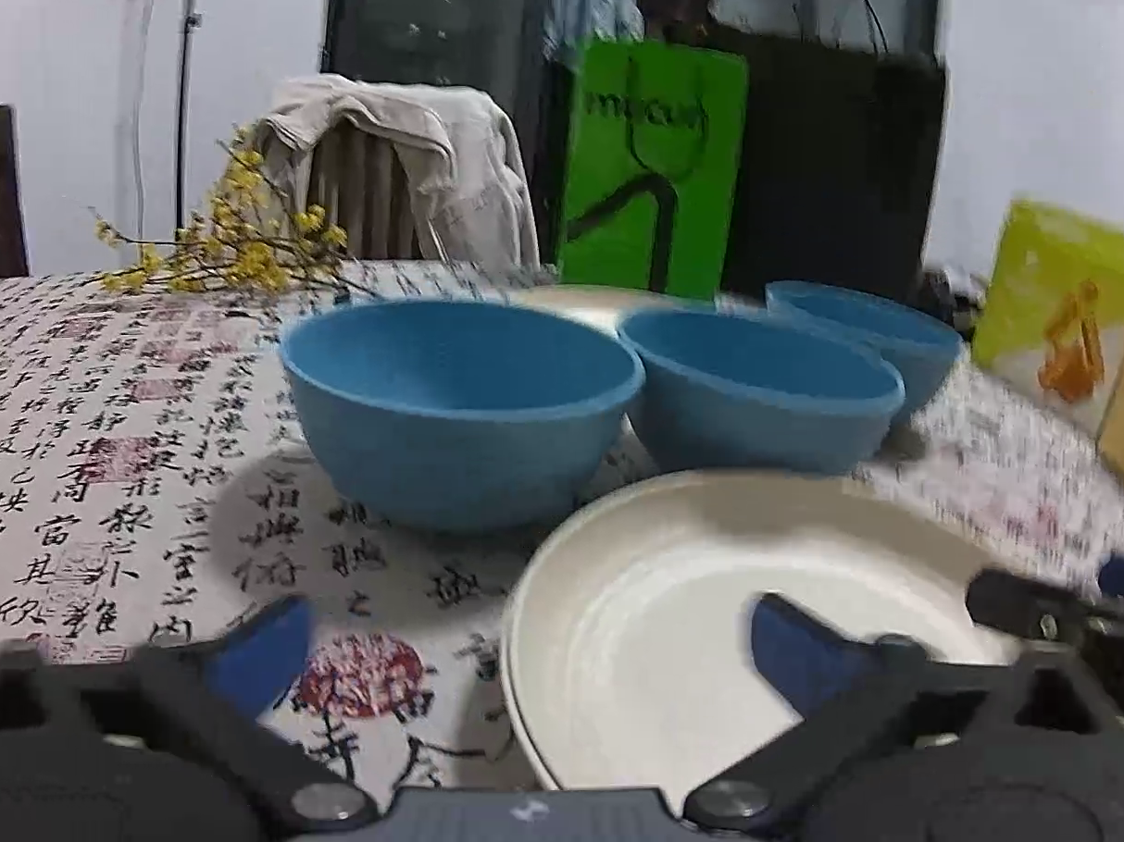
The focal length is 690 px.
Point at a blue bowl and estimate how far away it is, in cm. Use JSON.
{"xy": [449, 416], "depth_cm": 22.6}
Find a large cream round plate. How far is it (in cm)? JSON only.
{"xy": [630, 675], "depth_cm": 21.3}
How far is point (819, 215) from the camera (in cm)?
72.2
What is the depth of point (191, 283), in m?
0.61
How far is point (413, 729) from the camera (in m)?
0.19
